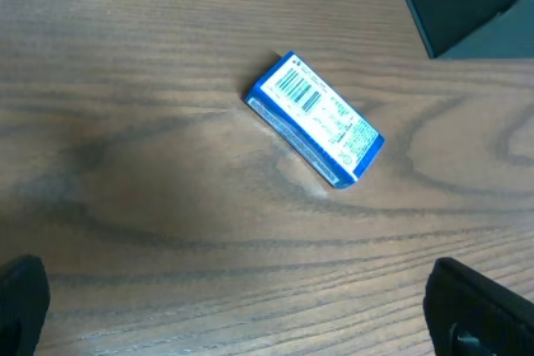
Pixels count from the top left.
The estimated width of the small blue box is 0.04 m.
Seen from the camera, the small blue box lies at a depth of 0.23 m.
